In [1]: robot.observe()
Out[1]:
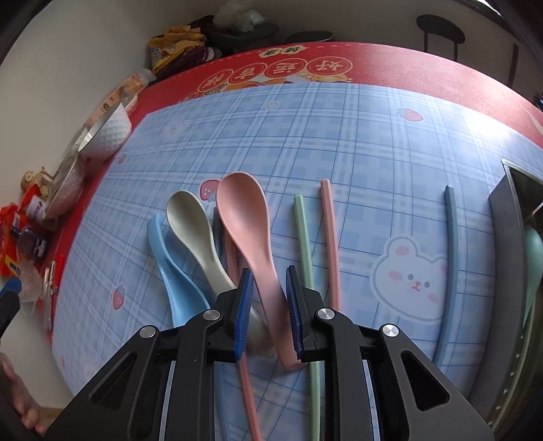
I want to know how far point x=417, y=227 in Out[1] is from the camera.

Approximately 120 mm.

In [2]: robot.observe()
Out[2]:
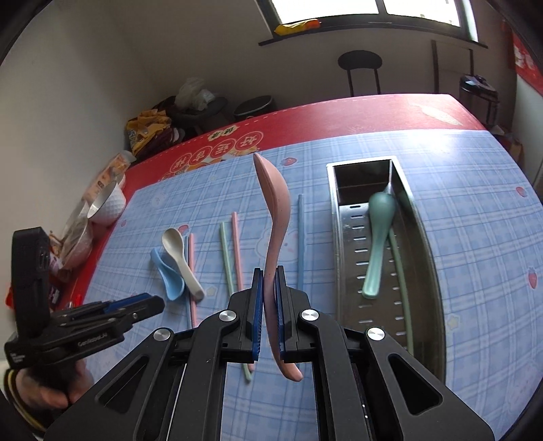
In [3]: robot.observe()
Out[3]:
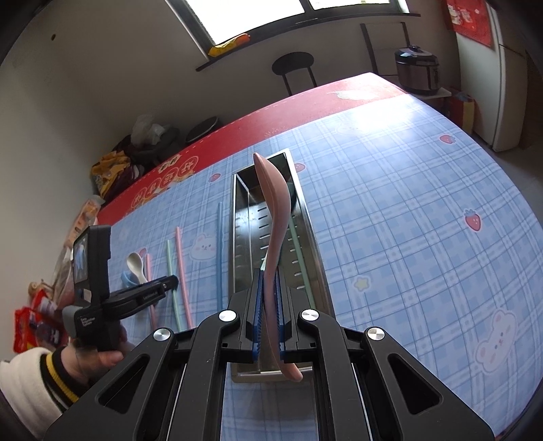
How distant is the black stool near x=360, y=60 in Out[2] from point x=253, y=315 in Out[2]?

Approximately 1223 mm.

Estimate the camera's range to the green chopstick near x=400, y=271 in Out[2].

Approximately 182 mm.

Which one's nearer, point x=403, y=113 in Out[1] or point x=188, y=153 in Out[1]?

Point x=403, y=113 in Out[1].

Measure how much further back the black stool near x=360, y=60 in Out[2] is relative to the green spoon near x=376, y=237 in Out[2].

Approximately 542 mm.

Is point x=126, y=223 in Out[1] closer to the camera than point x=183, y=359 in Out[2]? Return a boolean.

False

